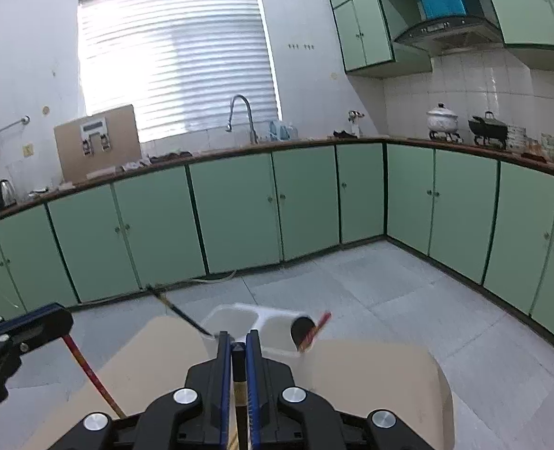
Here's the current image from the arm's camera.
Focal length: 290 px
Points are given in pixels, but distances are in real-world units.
How far is pixel (315, 306) away from pixel (413, 373)?

About 1.06m.

Estimate how far from the lens pixel (391, 129) is.

About 2.53m.

Work out how much farther pixel (473, 253) lies from the camera than pixel (413, 373) does.

About 0.99m.

How long would a straight line from pixel (286, 180) to pixel (44, 161) be?

About 1.73m.

